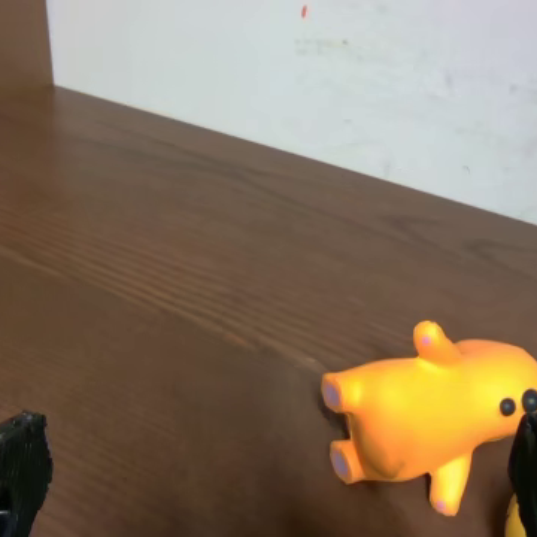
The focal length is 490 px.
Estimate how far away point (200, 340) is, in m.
0.340
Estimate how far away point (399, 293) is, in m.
0.425
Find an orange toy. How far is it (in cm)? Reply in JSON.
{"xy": [434, 403], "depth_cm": 24.5}
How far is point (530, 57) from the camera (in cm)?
49.4
